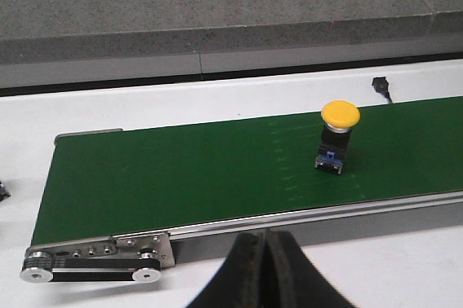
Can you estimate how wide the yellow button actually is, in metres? 0.035 m
